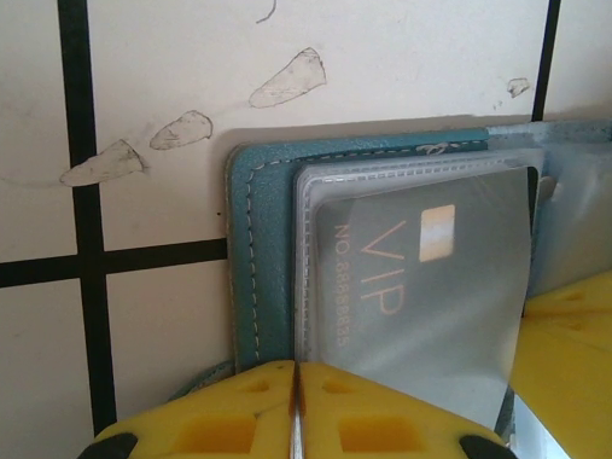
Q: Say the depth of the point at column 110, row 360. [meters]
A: Estimated at 0.082 meters.
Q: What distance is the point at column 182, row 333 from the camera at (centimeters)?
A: Maybe 8.7 centimeters.
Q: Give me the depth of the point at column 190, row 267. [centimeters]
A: Approximately 8.4 centimeters.
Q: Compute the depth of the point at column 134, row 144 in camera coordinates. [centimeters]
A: 7.4 centimeters from the camera.
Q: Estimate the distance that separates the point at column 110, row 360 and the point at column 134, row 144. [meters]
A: Looks like 0.037 meters.
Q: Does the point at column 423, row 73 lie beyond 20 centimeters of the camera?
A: no
